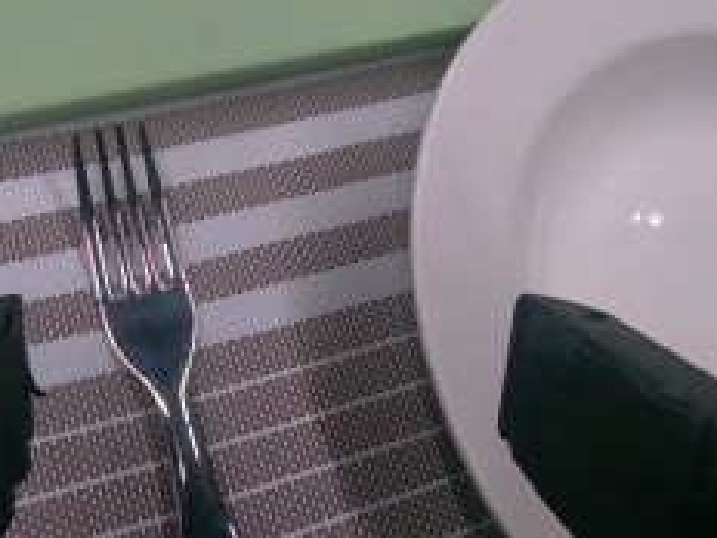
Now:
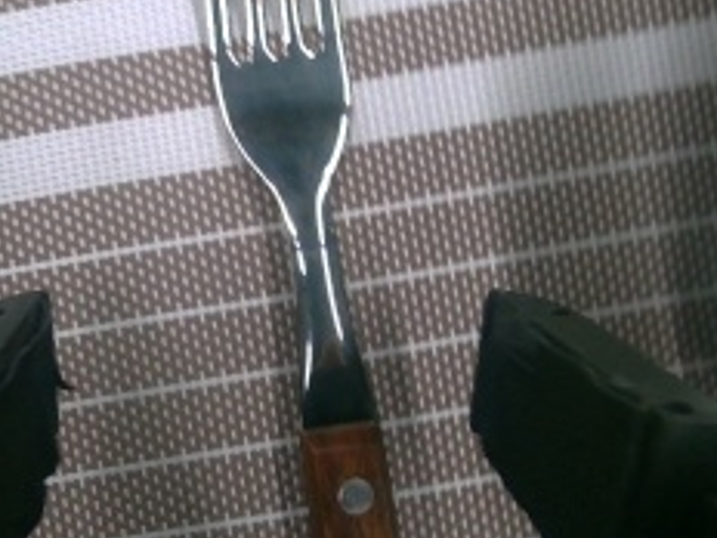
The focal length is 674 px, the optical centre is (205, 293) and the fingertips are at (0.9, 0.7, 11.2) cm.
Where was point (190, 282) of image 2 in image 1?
[94, 458]
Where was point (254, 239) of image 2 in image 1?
[139, 421]
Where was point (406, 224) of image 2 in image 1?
[245, 398]
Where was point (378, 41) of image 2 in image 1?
[210, 276]
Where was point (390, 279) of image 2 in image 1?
[239, 439]
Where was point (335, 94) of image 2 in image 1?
[184, 314]
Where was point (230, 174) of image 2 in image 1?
[117, 376]
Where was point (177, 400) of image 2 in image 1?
out of view
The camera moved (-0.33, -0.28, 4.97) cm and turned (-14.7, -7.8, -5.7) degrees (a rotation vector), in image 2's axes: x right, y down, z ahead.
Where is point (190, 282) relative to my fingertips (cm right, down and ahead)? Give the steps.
Match in image 1: (94, 458)
Lens distortion: small
Corrected for the turn = (94, 458) rotated by (14.7, 7.8, 5.7) degrees = (182, 274)
Shift in x = 182 − 190 = -8 px, too small to triangulate
Estimated depth ≈ 12.2 cm
Right of the camera = (x − centre x) × depth / focal length = (190 − 205) × 12.2 / 674 = -0.3 cm
Down from the camera = (y − centre y) × depth / focal length = (282 − 293) × 12.2 / 674 = -0.2 cm
Offset = (right, down, depth) − fingertips = (-0.3, -0.2, 12.2) − (0.9, 0.7, 11.2) = (-1.2, -0.9, 1.0) cm
Would the fingertips close on that exact spot? maybe
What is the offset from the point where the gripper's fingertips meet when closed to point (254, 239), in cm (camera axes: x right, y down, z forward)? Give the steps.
Match in image 1: (139, 421)
Lens distortion: small
Corrected for the turn = (139, 421) rotated by (14.7, 7.8, 5.7) degrees = (228, 244)
Shift in x = 228 − 254 = -26 px
Pixels from centre = 228 − 205 = 23 px
Depth = (focal length × move right − pixels from centre × move ahead) / shift = (674 × (-0.33) − 23 × 4.97) / (-26) = (-222.42 − 114.31) / (-26) = -336.73 / (-26) = 13.0 cm
Right of the camera = (x − centre x) × depth / focal length = (254 − 205) × 13.0 / 674 = 0.9 cm
Down from the camera = (y − centre y) × depth / focal length = (239 − 293) × 13.0 / 674 = -1.0 cm
Offset = (right, down, depth) − fingertips = (0.9, -1.0, 13.0) − (0.9, 0.7, 11.2) = (0.0, -1.7, 1.8) cm
Would the fingertips close on that exact spot? no
